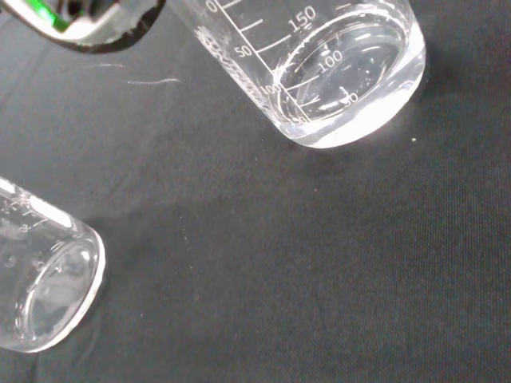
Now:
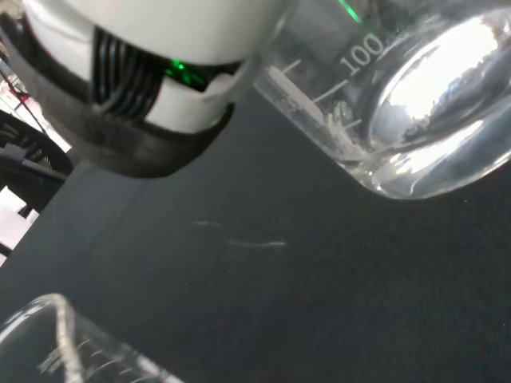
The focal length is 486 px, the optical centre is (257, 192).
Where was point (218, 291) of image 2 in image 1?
[113, 129]
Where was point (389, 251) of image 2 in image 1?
hidden
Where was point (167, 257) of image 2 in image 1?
[72, 101]
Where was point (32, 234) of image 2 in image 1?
out of view
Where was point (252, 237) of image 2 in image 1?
[149, 75]
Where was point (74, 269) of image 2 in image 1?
out of view
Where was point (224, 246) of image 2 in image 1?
[124, 86]
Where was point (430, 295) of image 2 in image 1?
hidden
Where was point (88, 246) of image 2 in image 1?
[3, 97]
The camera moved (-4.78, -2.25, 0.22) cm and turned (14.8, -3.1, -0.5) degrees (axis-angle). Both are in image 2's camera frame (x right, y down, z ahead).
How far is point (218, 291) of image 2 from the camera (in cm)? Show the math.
Match in image 1: (113, 129)
Lens distortion: small
With the camera's turn undone = (113, 129) rotated by (-14.8, 3.1, 0.5) degrees = (141, 254)
Shift in x = 141 - 218 = -77 px
Pixels from centre = 141 - 257 = -116 px
Depth = (focal length × move right - pixels from centre × move ahead) / shift = (486 × (-4.78) - (-116) × 0.22) / (-77) = (-2323.08 - (-25.52)) / (-77) = -2297.56 / (-77) = 29.8 cm
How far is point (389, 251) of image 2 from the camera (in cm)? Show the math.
Match in image 1: hidden, so can't triangulate
Depth by eye ≈ 24.0 cm
